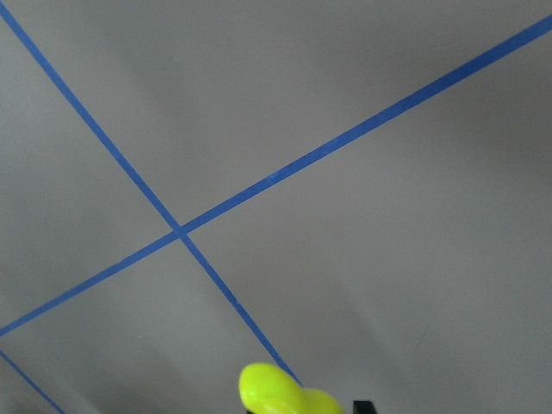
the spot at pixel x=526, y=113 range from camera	306 mm
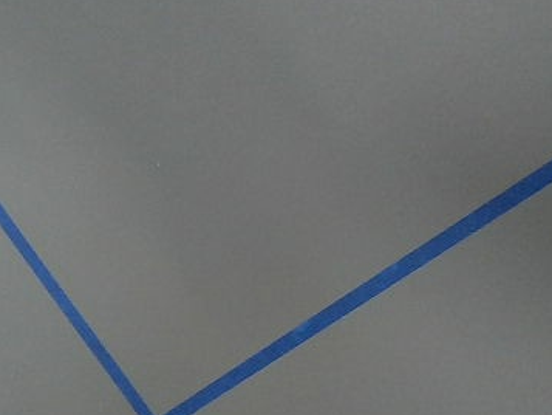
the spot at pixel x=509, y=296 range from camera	401 mm
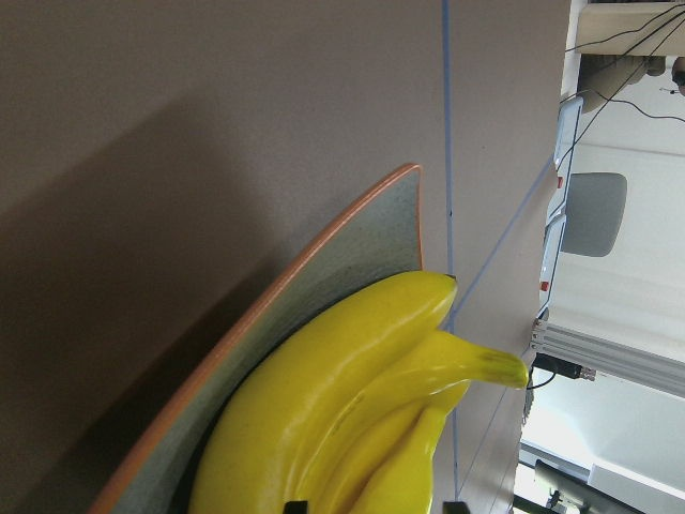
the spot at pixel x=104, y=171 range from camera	172 mm
